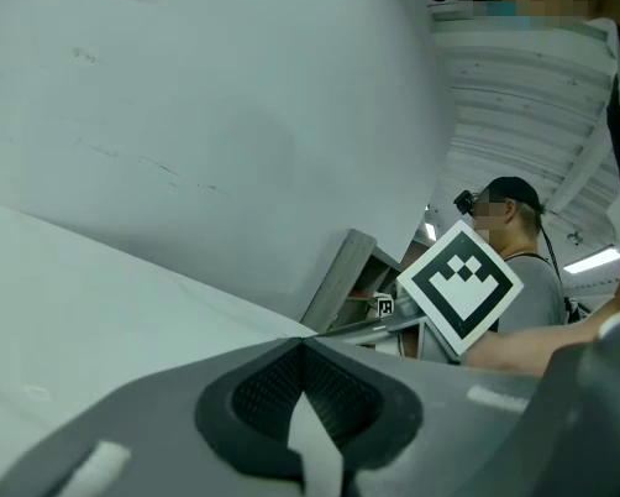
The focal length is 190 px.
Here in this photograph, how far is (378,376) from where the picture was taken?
6.4 cm

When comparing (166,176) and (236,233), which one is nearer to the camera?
(166,176)

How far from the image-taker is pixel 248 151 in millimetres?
389

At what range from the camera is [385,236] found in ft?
3.560

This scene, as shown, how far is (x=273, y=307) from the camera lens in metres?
0.677

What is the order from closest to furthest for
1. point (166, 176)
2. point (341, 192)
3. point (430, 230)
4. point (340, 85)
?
point (166, 176), point (340, 85), point (341, 192), point (430, 230)

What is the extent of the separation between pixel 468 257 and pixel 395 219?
108.6 cm

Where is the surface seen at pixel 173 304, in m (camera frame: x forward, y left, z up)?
(0.239, 0.208, -0.088)

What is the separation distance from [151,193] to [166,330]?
271 mm

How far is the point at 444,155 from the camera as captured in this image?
130.7cm

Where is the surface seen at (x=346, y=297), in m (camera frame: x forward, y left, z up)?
(0.751, -0.151, -0.201)

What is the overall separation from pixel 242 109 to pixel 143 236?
1.143ft

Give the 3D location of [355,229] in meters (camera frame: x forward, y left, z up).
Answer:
(0.789, -0.193, 0.082)

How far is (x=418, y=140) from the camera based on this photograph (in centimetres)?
90.4

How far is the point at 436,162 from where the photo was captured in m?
1.239

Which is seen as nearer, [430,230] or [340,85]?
[340,85]

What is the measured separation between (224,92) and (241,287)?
509 millimetres

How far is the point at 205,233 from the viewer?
40.3cm

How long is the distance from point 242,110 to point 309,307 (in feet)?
2.546

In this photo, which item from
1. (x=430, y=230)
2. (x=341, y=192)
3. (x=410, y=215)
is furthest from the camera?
(x=430, y=230)

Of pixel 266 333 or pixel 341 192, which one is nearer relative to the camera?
pixel 266 333

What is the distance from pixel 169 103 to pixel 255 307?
43.8cm

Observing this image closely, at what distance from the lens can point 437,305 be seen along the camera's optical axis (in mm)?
99
